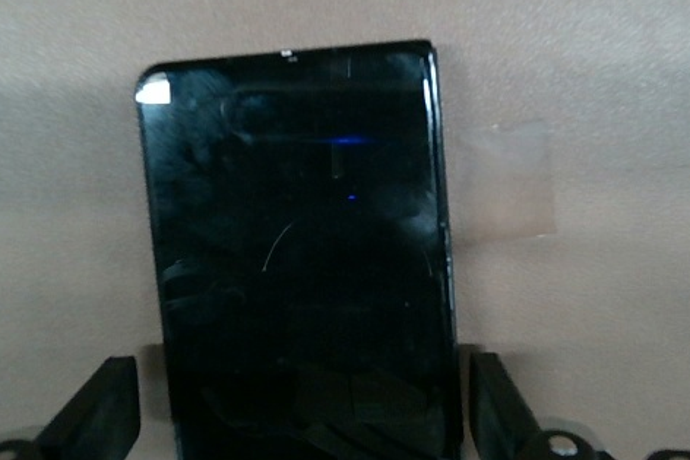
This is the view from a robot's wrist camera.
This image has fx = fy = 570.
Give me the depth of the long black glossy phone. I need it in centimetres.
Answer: 13.5 cm.
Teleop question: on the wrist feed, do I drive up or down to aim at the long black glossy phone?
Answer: Up.
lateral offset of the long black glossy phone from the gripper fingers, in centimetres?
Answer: Left 0.1 cm.
